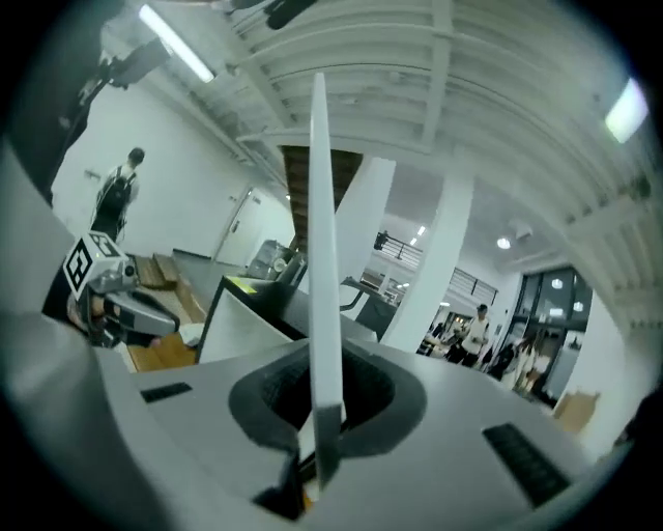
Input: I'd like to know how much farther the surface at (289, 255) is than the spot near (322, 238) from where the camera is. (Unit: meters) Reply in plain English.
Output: Seen from the camera, the surface at (289, 255) lies further off than the spot near (322, 238) by about 2.47 m.
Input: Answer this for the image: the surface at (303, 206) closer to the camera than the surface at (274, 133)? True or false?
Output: False
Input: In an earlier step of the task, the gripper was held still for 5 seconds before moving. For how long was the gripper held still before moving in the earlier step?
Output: 5 seconds
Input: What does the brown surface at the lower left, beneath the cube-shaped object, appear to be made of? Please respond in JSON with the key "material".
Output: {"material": "wood"}
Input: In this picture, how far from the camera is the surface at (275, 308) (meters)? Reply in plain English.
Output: In this image, the depth of the surface at (275, 308) is roughly 0.32 m.
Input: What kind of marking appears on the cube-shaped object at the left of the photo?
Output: The cube bears a black-and-white, blocky square pattern resembling a fiducial marker.
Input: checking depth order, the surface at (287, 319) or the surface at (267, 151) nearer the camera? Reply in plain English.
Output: Between the surface at (267, 151) and the surface at (287, 319), the nearer to the camera turns out to be the surface at (287, 319).
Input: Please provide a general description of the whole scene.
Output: The photo is a wide, fisheye view of a bright indoor space with white walls, a white beamed ceiling and slanted-looking white columns. A pale gripper or device part fills the foreground, with a tall, thin white piece rising through the centre. Several people are visible in the background, including one wearing a backpack at the left and others at the right.
